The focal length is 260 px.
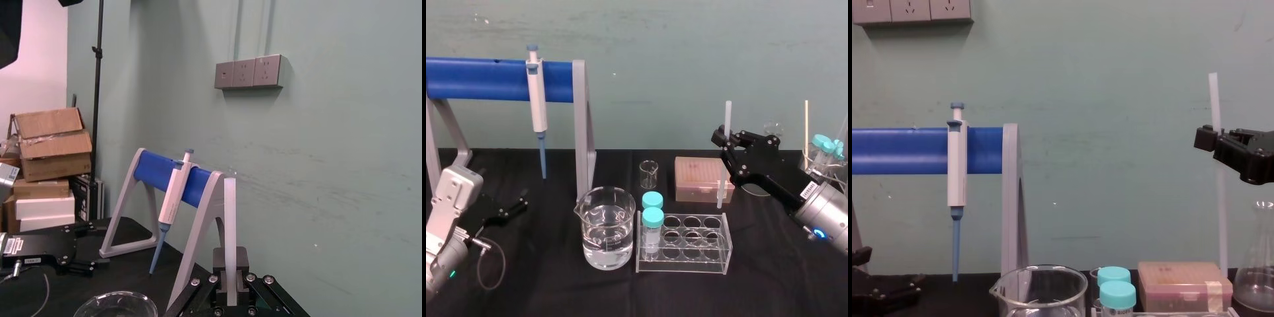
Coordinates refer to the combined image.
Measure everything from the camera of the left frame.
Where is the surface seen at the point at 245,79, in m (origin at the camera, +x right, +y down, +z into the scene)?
(0.101, -0.263, 0.821)

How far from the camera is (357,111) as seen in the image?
62.8 cm

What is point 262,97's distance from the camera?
0.82 m

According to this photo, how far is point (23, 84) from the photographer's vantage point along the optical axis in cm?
210.0

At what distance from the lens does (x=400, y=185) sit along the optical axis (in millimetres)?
569

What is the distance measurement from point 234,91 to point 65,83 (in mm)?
1999

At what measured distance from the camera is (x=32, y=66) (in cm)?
211.1

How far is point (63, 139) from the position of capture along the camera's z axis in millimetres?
1675

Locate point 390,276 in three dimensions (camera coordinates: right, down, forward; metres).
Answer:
(0.402, 0.257, 0.584)

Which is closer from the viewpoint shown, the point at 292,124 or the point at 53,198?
the point at 292,124

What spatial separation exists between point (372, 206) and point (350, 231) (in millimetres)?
86

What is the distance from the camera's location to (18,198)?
5.104 feet

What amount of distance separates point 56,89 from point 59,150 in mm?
898

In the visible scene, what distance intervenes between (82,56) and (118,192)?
1.15 m

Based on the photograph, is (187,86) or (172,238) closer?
(187,86)

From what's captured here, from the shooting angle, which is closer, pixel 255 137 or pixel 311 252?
pixel 311 252

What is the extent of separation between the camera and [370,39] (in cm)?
60.6

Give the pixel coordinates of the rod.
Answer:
[230,219]
